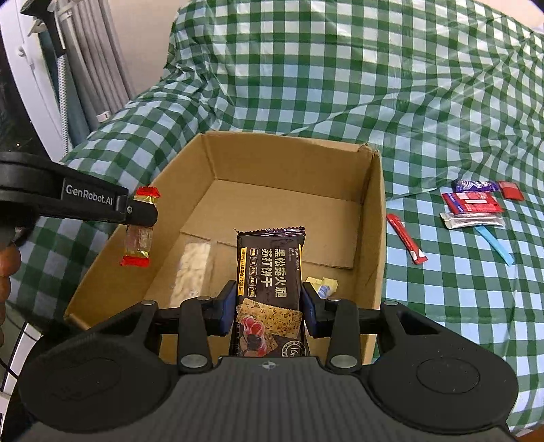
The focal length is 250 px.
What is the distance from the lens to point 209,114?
0.56 metres

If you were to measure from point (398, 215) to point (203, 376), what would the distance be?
0.43 meters

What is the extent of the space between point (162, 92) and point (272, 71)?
26.3 cm

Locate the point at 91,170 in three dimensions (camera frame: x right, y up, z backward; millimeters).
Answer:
(-282, 90, -325)

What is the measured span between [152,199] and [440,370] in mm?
217

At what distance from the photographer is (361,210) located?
374mm

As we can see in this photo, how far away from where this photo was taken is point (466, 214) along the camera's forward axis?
1.208 ft

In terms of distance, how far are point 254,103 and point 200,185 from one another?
0.30m

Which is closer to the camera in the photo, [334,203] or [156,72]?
[334,203]

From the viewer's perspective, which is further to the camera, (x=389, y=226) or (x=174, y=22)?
(x=174, y=22)

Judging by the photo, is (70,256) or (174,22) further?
(174,22)

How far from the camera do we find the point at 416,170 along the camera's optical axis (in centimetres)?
44.4

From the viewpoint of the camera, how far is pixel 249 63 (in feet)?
1.72

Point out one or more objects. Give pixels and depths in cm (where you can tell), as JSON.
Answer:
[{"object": "yellow packet", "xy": [323, 284], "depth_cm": 29.0}, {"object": "checked tablecloth", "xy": [340, 85], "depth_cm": 49.7}, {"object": "open cardboard box", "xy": [372, 217]}, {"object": "dark cracker packet", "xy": [270, 292], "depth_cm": 13.1}, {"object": "pale clear-wrapped bar", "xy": [192, 269]}]

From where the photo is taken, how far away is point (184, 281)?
0.29m

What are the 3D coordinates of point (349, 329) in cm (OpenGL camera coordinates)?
(2.5, -3.2, -7.3)

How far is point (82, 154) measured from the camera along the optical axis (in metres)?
0.34

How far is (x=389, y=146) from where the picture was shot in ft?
1.54
